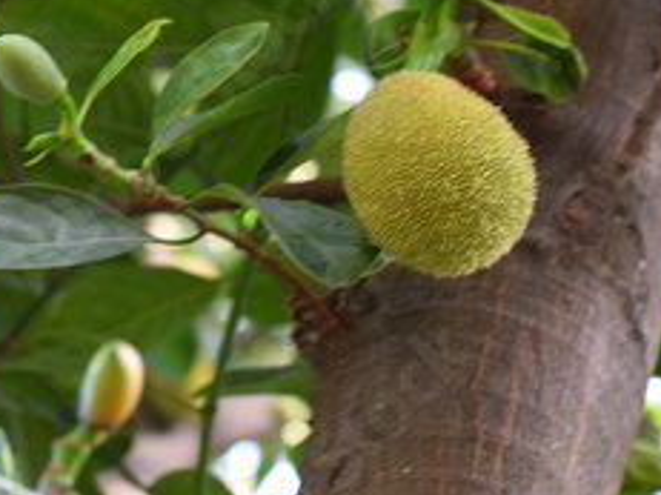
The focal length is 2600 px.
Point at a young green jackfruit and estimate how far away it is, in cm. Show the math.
Position in the image: (436, 175)
Endpoints: (373, 90), (496, 258)
Apparent size = √((496 − 373)² + (258 − 90)²) = 208 px
Actual size ≈ 9.1 cm
Depth = focal length × actual size / apparent size = 2600 × 9.1 / 208 = 113.8 cm
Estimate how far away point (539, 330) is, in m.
1.260
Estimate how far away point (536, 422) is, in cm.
122.9
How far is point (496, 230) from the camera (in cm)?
112.7
